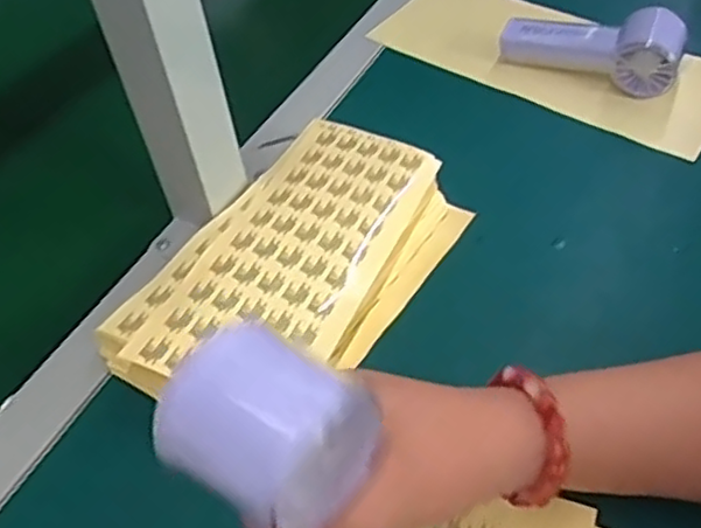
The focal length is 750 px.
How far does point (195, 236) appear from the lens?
20.00 inches

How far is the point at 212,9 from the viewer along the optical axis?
2.527 meters

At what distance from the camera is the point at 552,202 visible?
52.5 cm

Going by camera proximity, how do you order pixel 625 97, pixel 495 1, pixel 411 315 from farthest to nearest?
pixel 495 1, pixel 625 97, pixel 411 315

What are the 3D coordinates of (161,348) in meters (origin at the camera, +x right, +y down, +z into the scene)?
(-0.103, 0.045, 0.442)

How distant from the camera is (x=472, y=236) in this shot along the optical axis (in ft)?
1.697

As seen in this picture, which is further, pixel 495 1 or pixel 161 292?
pixel 495 1

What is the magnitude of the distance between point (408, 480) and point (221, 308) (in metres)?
0.184

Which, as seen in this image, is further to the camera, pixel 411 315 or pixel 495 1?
pixel 495 1

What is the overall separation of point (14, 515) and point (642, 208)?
0.422 metres

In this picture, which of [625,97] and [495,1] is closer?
[625,97]

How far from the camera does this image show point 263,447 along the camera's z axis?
258 mm

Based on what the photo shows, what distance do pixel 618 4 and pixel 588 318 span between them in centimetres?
51.4

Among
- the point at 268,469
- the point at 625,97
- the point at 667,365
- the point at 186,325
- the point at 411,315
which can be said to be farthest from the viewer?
the point at 625,97

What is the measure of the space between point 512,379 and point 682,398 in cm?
8.0

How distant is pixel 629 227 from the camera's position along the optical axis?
51.2 centimetres

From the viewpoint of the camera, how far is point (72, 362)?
482 mm

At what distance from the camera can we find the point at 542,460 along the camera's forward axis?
0.314 meters

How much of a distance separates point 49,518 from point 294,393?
209mm

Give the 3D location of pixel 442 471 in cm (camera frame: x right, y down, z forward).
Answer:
(3.8, 8.3, 31.2)

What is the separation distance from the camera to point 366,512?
30.7cm

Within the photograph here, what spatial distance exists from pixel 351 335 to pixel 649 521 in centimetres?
19.9

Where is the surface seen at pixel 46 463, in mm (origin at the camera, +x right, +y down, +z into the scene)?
(-154, 100, 423)
